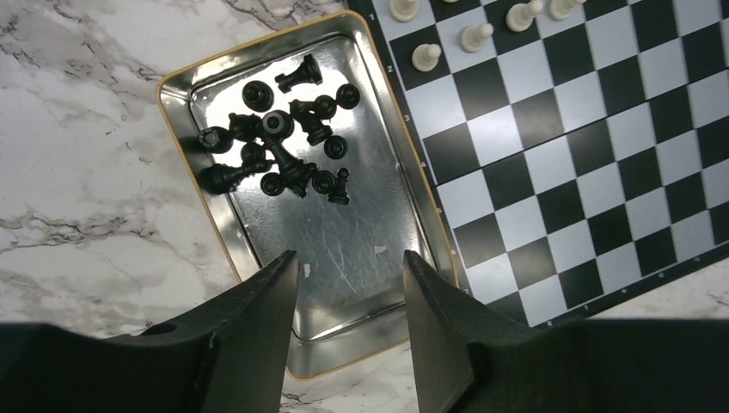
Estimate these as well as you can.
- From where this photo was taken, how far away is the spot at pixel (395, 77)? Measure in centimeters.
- 23 cm
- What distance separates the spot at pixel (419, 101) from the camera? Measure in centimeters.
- 24 cm
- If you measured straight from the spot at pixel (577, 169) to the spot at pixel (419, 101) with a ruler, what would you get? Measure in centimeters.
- 12 cm
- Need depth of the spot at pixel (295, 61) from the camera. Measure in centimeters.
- 23 cm
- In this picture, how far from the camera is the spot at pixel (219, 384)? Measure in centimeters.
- 7 cm
